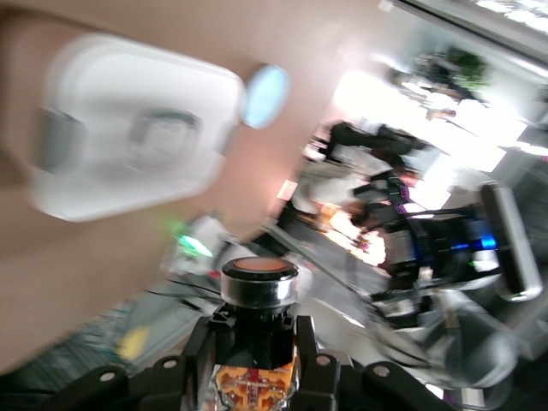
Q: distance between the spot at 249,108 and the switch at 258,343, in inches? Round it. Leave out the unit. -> 33
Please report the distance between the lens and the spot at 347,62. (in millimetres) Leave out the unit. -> 1322
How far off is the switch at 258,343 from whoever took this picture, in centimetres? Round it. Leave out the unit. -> 14
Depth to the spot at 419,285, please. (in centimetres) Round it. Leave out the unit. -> 40
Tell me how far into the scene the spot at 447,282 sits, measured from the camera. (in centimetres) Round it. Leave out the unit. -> 39
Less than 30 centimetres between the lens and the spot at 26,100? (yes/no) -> No
